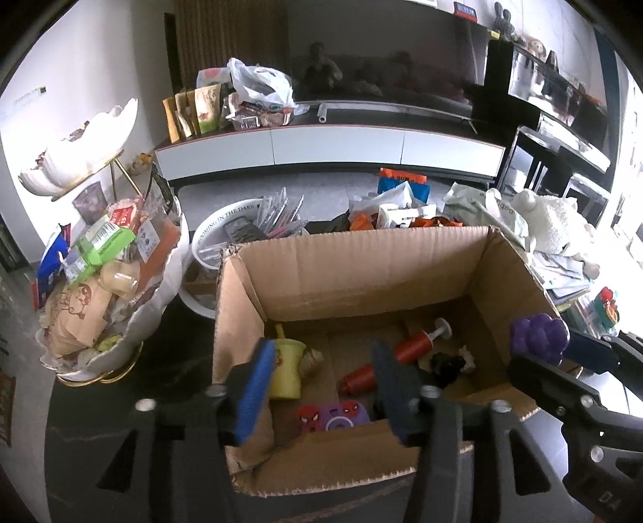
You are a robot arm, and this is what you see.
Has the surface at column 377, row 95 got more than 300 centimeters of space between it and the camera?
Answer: No
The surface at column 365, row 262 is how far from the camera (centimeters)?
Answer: Around 18.0 centimeters
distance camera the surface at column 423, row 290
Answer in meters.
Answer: Around 0.204 meters
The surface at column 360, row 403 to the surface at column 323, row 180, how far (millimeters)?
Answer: Around 1365 millimeters
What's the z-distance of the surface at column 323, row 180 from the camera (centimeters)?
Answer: Around 137.8 centimeters
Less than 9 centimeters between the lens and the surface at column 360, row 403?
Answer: No
